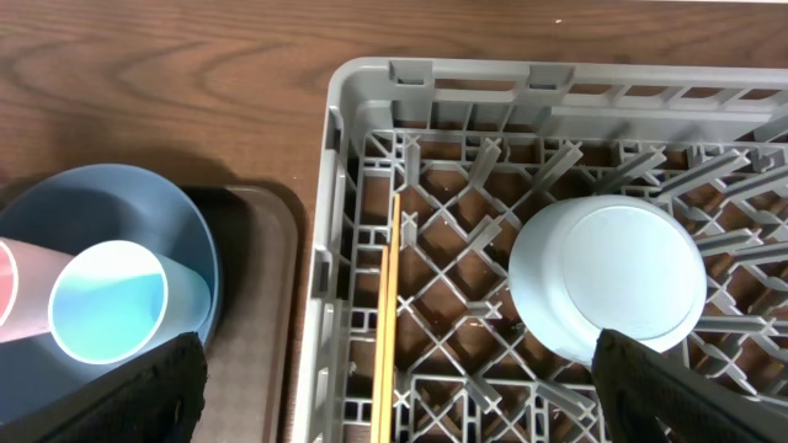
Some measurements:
- When the blue plate located at column 100, row 203 is dragged toward the photo's centre, which side of it trails, left or right?
[1] right
[2] left
- 2
- To get the blue plate located at column 100, row 203 centred in the shot as soon as possible, should the camera turn right or left?
[1] right
[2] left
- 2
